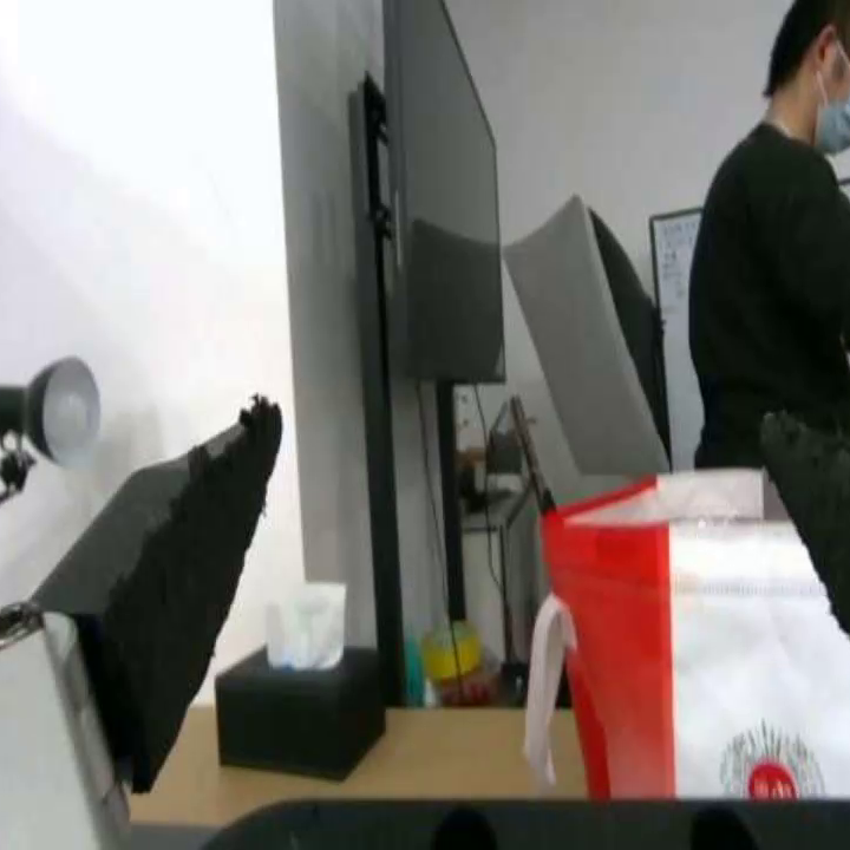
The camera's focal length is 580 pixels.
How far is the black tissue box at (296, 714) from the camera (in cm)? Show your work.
Actual size ≈ 22.6 cm
Edge pixels: (216, 714), (384, 714)
Apparent size = 384 − 216 = 168 px
Depth = focal length × actual size / apparent size = 580 × 22.6 / 168 = 78.0 cm
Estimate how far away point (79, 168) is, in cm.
101.5
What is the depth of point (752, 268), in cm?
115.9
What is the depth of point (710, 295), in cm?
123.1
